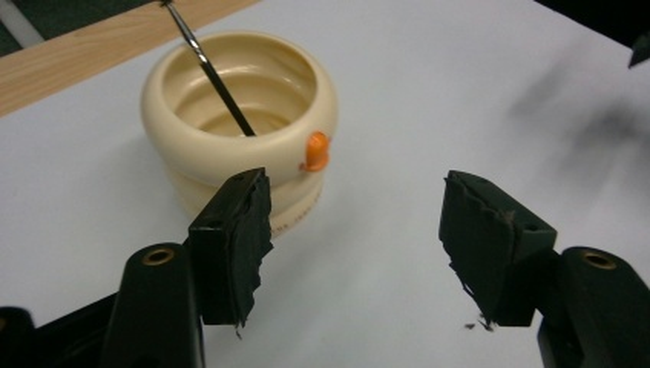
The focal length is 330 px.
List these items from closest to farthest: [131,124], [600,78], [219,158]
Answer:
[219,158], [131,124], [600,78]

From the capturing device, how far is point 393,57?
355mm

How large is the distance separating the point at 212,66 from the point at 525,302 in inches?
7.23

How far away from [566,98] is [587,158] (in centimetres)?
8.1

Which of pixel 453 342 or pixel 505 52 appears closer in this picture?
pixel 453 342

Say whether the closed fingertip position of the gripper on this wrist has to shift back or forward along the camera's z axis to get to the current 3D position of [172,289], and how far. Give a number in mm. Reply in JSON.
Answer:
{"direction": "back", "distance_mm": 53}

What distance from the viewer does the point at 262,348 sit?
7.73 inches

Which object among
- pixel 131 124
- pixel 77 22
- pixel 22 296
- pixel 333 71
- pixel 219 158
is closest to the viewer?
pixel 219 158

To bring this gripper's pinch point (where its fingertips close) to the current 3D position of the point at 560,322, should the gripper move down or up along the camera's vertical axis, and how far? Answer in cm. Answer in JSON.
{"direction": "down", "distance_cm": 2.1}

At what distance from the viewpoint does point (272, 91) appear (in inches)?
9.01

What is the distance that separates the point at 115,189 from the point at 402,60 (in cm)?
29.4

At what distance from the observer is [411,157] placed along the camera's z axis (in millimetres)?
287

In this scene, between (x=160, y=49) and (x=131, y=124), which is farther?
(x=160, y=49)

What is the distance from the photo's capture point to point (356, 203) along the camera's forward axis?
0.840 feet

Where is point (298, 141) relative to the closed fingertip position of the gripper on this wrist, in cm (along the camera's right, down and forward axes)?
(-2.3, -2.8, 4.7)

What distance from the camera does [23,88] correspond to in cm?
29.7

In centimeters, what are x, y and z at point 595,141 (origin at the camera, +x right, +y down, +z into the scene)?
(26.9, -4.2, 32.9)

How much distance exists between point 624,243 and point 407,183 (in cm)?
18.5

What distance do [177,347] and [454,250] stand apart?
0.242 ft

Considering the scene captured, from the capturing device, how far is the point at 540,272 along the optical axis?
73mm

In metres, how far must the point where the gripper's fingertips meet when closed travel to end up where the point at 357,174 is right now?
0.158

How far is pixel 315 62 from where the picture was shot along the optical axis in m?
0.186

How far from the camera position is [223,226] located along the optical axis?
7.2cm

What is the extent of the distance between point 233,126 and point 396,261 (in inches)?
6.15

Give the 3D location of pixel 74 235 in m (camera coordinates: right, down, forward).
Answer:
(-0.164, 0.033, 0.216)

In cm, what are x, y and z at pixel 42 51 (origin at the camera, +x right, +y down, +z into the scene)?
(-27.6, -13.0, 32.2)

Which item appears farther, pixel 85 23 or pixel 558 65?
pixel 85 23
